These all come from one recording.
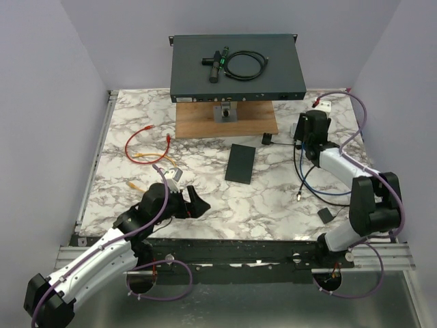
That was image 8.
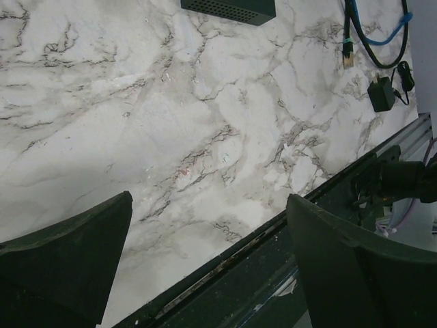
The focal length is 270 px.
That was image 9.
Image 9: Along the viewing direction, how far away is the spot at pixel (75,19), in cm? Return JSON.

{"estimate_cm": 18.4}

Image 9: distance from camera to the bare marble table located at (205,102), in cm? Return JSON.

{"estimate_cm": 25.1}

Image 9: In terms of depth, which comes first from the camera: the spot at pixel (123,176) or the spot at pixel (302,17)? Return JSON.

{"estimate": "spot at pixel (123,176)"}

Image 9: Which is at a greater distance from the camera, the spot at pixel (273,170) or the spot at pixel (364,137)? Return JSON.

{"estimate": "spot at pixel (364,137)"}

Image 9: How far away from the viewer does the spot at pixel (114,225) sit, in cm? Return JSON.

{"estimate_cm": 12.4}

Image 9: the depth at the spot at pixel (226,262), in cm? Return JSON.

{"estimate_cm": 27.4}

